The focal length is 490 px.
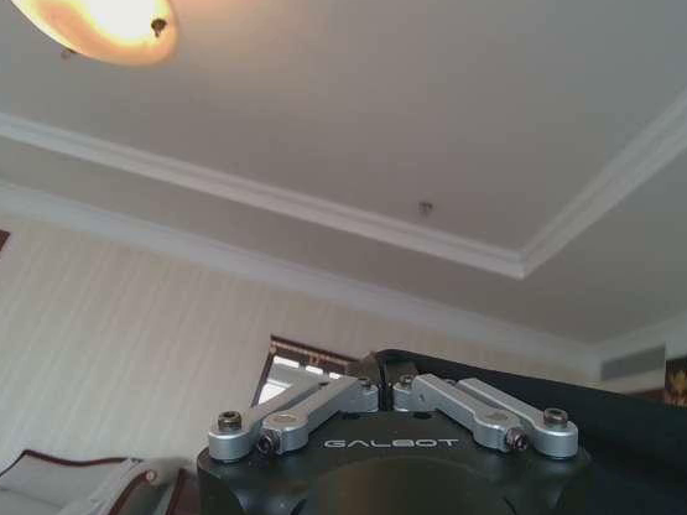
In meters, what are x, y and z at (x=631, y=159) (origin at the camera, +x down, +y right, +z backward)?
(-0.383, 1.119, -1.870)

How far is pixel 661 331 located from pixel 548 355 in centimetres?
84.3

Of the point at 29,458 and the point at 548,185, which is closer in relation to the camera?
the point at 548,185

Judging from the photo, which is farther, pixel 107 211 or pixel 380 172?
pixel 107 211

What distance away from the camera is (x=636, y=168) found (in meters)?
1.85

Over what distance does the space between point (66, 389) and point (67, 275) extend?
0.76 m

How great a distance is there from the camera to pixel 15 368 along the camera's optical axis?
10.348ft

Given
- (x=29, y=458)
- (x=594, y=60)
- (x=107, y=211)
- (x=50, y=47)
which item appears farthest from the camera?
(x=107, y=211)

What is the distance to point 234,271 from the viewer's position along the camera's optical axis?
3.45m

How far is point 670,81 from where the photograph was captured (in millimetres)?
1561

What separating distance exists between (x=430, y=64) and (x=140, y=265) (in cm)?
250.0

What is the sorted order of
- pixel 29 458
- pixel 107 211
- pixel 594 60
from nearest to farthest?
1. pixel 594 60
2. pixel 29 458
3. pixel 107 211

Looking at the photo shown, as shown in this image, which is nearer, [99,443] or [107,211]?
[99,443]

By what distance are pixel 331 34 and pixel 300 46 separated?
0.465 feet

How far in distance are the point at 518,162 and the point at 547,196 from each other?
0.29m

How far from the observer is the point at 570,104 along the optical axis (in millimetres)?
1733

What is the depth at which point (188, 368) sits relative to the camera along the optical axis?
10.484 feet

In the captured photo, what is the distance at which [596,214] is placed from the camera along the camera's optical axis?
6.944 feet

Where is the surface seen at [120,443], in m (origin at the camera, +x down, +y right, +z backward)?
(1.159, -1.386, -3.038)

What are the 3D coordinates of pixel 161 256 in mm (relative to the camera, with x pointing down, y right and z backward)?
(-6, -1267, -3413)

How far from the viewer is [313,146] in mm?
2296

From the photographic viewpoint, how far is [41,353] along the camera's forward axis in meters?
3.18

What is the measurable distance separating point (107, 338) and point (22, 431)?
0.73 m
